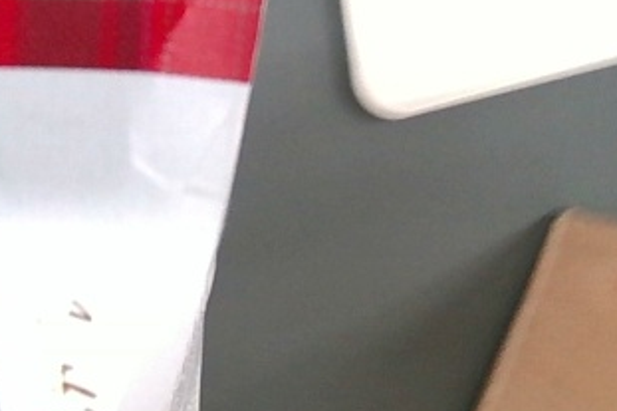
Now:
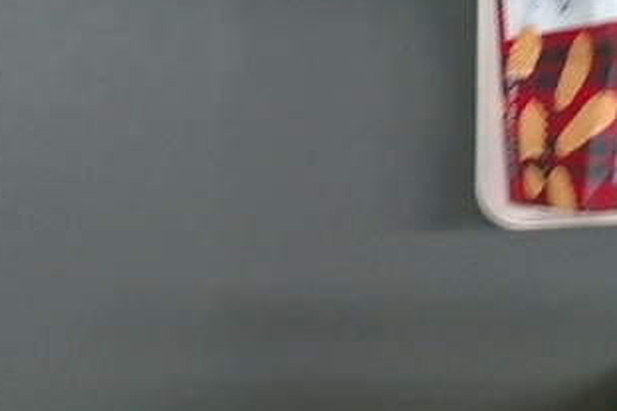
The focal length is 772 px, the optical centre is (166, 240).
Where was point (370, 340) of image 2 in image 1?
[270, 260]
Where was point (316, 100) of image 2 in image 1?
hidden
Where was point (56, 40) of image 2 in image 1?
out of view
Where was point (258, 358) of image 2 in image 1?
hidden
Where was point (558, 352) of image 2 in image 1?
[459, 231]
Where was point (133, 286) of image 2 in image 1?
hidden
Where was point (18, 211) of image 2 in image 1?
out of view
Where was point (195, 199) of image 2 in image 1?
hidden
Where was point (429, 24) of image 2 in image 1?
out of view
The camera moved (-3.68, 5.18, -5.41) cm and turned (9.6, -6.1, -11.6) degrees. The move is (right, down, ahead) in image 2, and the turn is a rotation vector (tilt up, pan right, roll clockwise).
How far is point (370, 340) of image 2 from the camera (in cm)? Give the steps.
In image 1: (270, 260)
Lens distortion: small
With the camera's turn undone = (270, 260) rotated by (-9.6, 6.1, 11.6) degrees = (338, 422)
Parallax in y = 422 - 340 = 82 px
Pixels from centre = 422 - 240 = 182 px
Depth = (focal length * move down - pixels from centre * move ahead) / parallax = (772 * 5.18 - 182 * (-5.41)) / 82 = (3998.96 - (-984.62)) / 82 = 4983.58 / 82 = 60.8 cm
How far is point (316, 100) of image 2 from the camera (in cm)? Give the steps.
In image 1: hidden, so can't triangulate
Depth by eye ≈ 57.4 cm
